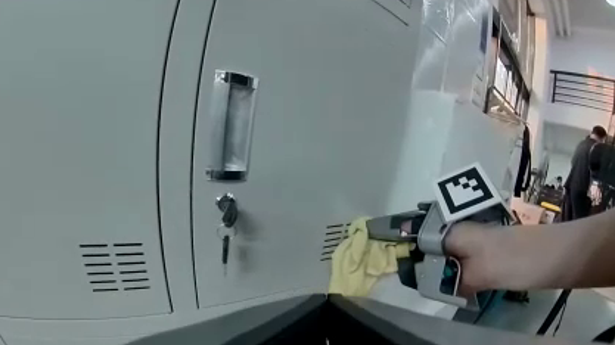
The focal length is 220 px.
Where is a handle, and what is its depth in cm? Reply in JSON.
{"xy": [233, 89], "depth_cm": 19.4}
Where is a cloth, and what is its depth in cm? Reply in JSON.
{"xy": [362, 260], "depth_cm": 31.2}
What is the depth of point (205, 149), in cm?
19.7
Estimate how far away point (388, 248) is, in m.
0.301
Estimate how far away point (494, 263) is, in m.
0.190
